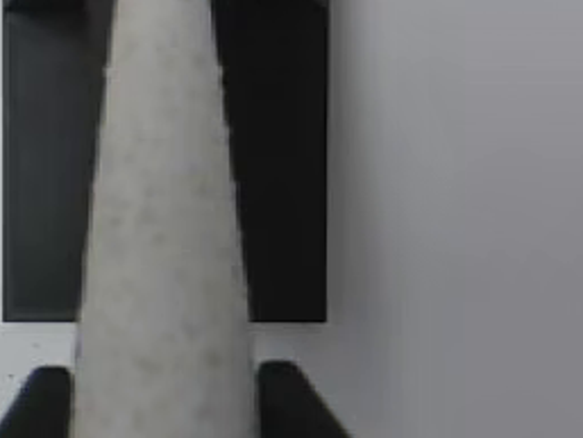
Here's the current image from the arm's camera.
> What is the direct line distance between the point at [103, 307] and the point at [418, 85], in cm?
Approx. 18.7 centimeters.
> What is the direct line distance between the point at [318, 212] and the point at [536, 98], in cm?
Approx. 6.0 centimeters.
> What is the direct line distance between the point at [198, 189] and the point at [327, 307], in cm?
Approx. 17.5 centimeters.
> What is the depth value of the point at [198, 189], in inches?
Approx. 4.0 inches.
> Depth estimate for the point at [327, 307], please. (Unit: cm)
Approx. 27.5 centimeters.
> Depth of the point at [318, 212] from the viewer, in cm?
Approx. 26.9 centimeters.
